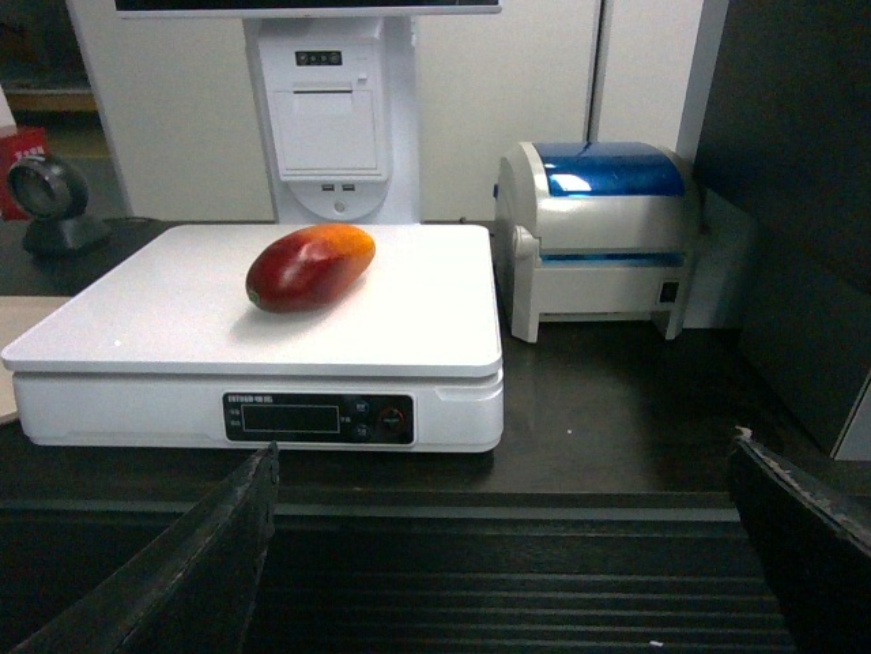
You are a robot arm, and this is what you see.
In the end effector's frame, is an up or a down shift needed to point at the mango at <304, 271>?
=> Down.
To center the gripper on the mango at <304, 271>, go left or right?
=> Left.
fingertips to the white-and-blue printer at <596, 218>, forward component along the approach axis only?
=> Roughly 40.9 centimeters.
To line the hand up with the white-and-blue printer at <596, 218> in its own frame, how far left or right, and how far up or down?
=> Right: 12.2 centimeters, down: 8.4 centimeters.
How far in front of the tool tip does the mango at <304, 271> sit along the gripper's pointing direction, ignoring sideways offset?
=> Roughly 29.1 centimeters.
